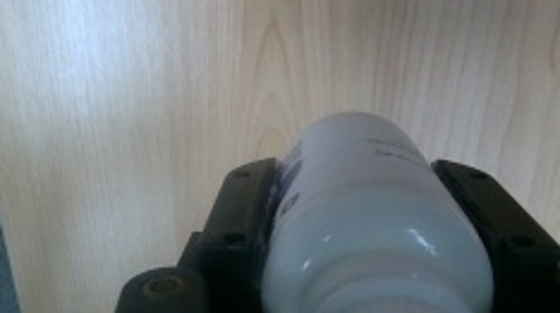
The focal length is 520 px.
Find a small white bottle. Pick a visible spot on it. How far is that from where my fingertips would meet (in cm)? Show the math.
Where the fingertips would meet: at (343, 221), depth ≈ 11.2 cm
Small white bottle: at (376, 283), depth ≈ 6.6 cm
Ahead = object depth − fingertip depth = 6.6 − 11.2 = -4.6 cm
Right of the fingertips ≈ 0.1 cm
Down from the fingertips ≈ 0.5 cm
Straight-line distance = √(ahead² + right² + down²) = √((-4.6)² + 0.1² + 0.5²) = 4.6 cm
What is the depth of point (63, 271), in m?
0.249
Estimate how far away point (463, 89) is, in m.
0.237
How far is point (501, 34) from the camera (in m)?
0.229
